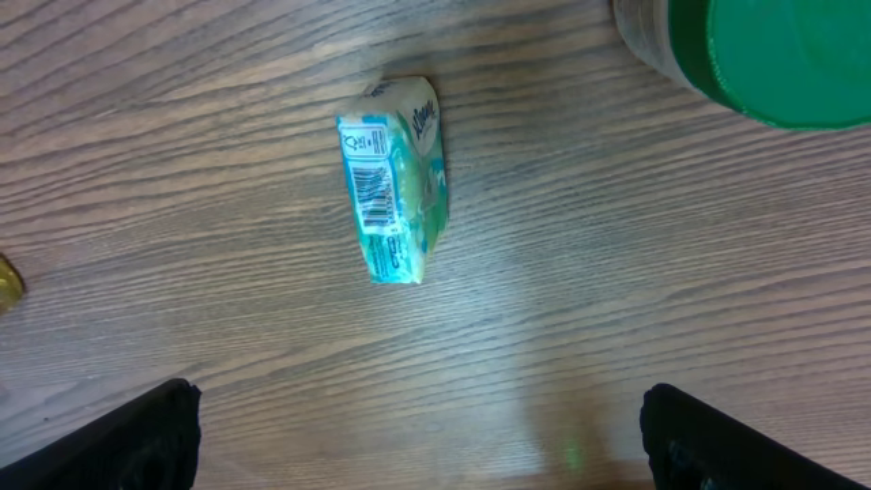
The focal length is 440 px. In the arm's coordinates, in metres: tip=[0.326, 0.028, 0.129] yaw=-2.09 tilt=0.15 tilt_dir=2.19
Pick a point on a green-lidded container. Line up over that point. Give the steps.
Green-lidded container: pixel (762, 55)
Going straight down, the gripper lands at: (451, 163)
Gap right in the picture ≈ 0.072 m
Gap up in the picture ≈ 0.063 m
Picture right, in the arm's axes = (cos(yaw), sin(yaw)) = (cos(-2.09), sin(-2.09)) = (-0.496, -0.868)
Picture up, in the arm's axes = (-sin(yaw), cos(yaw)) = (0.868, -0.496)
Move = gap right * picture right + gap up * picture up = 0.072 * (-0.496, -0.868) + 0.063 * (0.868, -0.496) = (0.019, -0.094) m
Goal = tip + move = (0.326, 0.028) + (0.019, -0.094) = (0.345, -0.066) m
Distance to move = sqrt(0.019^2 + (-0.094)^2) = 0.096 m
Lined up before the move (within 0.02 m)? 0.096 >= 0.02, so no
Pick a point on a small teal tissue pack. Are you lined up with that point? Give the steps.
Small teal tissue pack: pixel (395, 183)
Going straight down, the gripper lands at: (451, 163)
Gap right in the picture ≈ -0.020 m
Gap up in the picture ≈ 0.014 m (as if seen from straight overhead; perspective puts the point's pixel below the landing spot)
Picture right, in the arm's axes = (cos(yaw), sin(yaw)) = (cos(-2.09), sin(-2.09)) = (-0.496, -0.868)
Picture up, in the arm's axes = (-sin(yaw), cos(yaw)) = (0.868, -0.496)
Move = gap right * picture right + gap up * picture up = -0.020 * (-0.496, -0.868) + 0.014 * (0.868, -0.496) = (0.022, 0.010) m
Goal = tip + move = (0.326, 0.028) + (0.022, 0.010) = (0.348, 0.038) m
Distance to move = sqrt(0.022^2 + 0.010^2) = 0.024 m
Lined up (within 0.02 m)? 0.024 >= 0.02, so no
